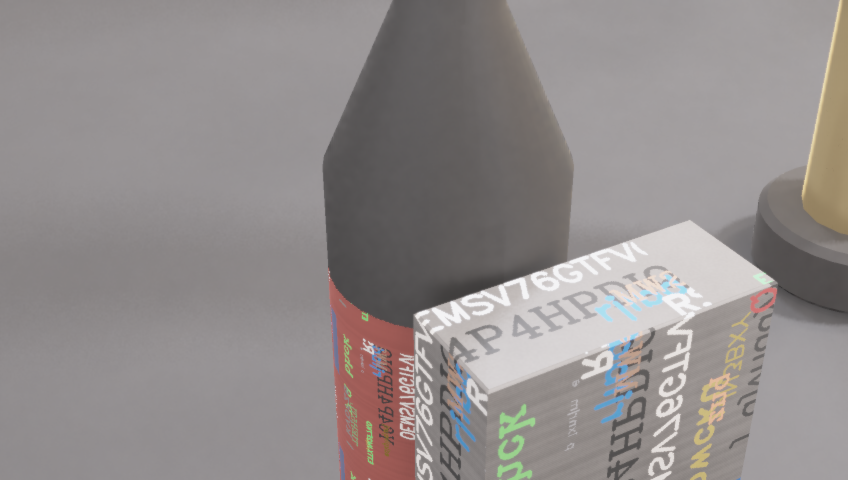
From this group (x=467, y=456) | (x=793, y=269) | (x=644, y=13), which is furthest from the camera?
(x=644, y=13)

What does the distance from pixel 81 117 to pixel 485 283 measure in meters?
0.516

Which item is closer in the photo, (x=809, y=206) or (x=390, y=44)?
(x=390, y=44)

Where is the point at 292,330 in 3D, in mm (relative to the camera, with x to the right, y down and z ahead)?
(-65, 45, 600)

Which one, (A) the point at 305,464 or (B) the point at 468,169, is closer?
(B) the point at 468,169

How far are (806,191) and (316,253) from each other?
26.1 cm

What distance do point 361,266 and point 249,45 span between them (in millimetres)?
565

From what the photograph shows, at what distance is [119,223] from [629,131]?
32.3 centimetres

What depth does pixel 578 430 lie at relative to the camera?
32.9cm

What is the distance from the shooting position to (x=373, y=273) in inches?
13.80

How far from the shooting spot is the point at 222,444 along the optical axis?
0.531m

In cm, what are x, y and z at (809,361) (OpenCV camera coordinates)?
(18.5, 5.8, 57.8)

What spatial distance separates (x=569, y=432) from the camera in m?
0.327

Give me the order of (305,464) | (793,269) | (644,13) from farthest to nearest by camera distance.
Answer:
(644,13) > (793,269) > (305,464)

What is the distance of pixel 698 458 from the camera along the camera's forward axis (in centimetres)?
36.6

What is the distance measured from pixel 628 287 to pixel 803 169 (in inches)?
14.14

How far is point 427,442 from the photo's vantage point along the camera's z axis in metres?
0.348

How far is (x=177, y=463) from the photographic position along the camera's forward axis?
1.710 ft

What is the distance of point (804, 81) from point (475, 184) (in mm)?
566

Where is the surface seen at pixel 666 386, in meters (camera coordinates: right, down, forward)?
(0.068, 0.041, 0.339)

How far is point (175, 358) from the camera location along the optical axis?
582 mm

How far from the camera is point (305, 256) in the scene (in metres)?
0.655
